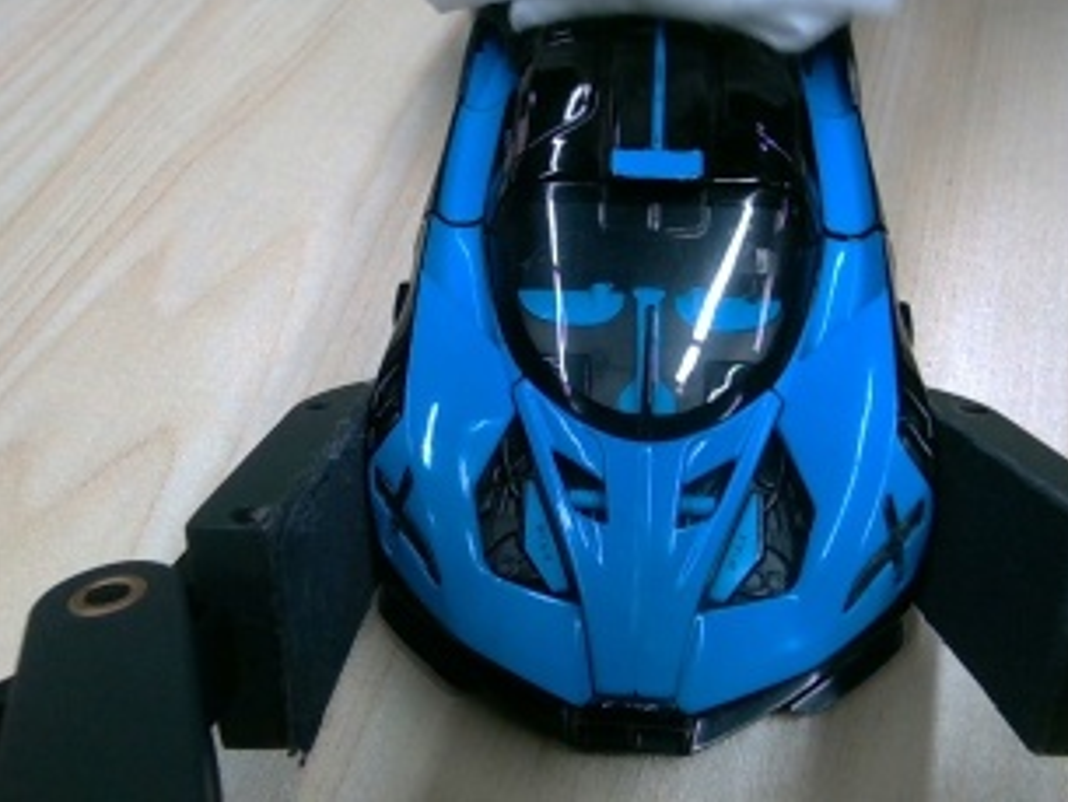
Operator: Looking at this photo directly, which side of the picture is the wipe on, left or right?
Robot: Right
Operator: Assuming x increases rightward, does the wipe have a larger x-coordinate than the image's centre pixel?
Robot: Yes
